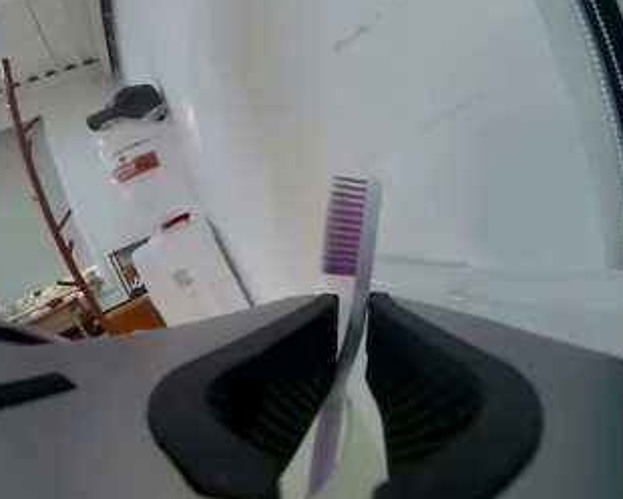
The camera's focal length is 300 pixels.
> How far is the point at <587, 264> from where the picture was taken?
Approximately 13.7 cm
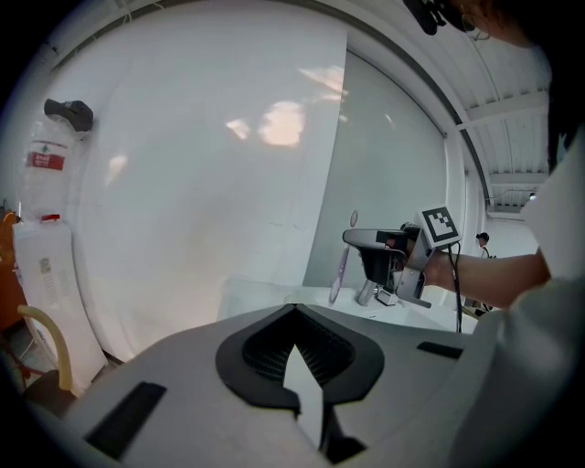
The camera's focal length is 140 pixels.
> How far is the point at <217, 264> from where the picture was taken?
Approximately 37.7 cm
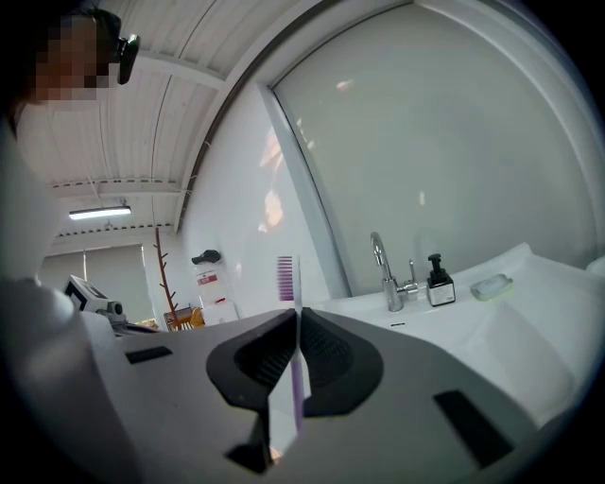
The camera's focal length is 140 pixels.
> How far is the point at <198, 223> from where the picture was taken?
Approximately 179.1 cm
